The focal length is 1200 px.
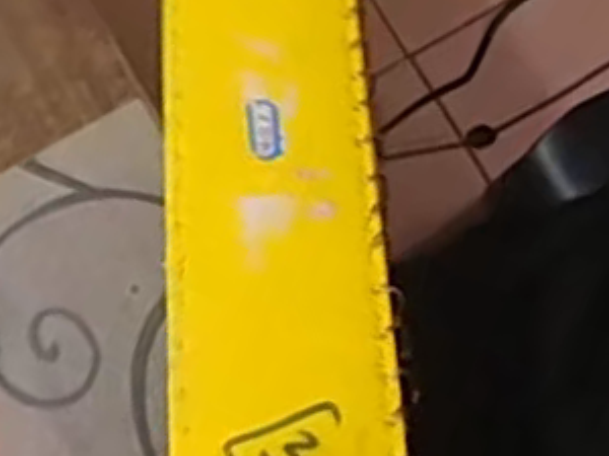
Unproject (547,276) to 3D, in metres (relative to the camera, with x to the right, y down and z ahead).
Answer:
(0.111, 0.022, 0.550)

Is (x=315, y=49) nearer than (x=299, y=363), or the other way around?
(x=299, y=363)

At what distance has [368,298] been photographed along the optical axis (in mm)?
446

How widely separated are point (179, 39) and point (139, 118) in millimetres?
37

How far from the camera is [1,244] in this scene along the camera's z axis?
1.576 ft

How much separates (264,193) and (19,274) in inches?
4.14

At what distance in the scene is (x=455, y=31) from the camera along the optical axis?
3.826 feet

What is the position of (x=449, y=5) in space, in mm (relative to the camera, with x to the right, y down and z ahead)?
(142, -219, 1164)

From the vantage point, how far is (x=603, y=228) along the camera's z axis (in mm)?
541

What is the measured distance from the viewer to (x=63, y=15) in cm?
49.4

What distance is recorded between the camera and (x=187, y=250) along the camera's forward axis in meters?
0.448

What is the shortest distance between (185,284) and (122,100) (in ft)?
0.306

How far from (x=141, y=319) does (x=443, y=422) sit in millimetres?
152

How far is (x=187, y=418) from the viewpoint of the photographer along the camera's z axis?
42.0cm

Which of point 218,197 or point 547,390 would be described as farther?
point 547,390

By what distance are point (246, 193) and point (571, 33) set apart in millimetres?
874

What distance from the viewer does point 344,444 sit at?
0.420m

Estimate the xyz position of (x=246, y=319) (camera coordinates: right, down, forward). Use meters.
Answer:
(-0.021, 0.033, 0.438)

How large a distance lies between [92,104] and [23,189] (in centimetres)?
4.4

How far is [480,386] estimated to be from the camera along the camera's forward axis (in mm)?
546

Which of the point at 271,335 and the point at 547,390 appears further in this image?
the point at 547,390
